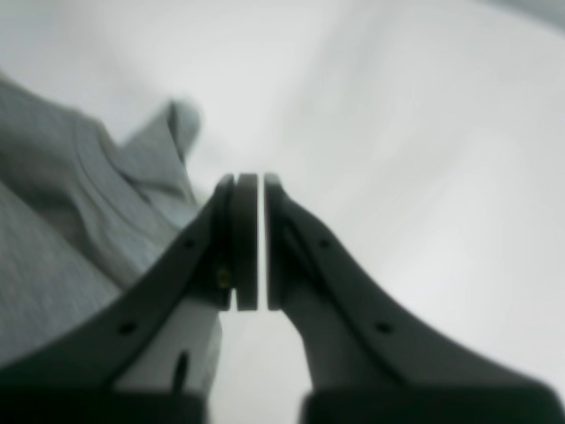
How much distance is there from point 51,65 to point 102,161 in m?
0.113

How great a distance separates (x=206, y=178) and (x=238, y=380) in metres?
0.171

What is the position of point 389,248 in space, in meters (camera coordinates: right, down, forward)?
(0.092, 0.032, 0.288)

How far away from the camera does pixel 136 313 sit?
2.36 inches

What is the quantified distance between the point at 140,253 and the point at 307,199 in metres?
0.149

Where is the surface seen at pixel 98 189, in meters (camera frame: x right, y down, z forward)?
(-0.156, -0.019, 0.262)

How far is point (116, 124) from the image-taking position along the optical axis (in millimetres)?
282

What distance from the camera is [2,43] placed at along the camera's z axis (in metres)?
0.286

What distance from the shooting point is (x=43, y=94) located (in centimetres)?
28.0

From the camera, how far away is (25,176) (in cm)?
25.2

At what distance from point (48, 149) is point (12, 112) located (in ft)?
0.151

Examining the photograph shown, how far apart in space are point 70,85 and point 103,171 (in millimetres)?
94

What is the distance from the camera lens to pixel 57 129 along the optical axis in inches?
10.47

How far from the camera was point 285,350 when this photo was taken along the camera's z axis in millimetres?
264

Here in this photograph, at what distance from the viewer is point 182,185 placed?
0.274 metres

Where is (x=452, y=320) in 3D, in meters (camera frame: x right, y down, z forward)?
(0.141, 0.091, 0.280)

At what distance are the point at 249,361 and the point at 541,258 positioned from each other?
268 millimetres

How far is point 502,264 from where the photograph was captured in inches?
11.52
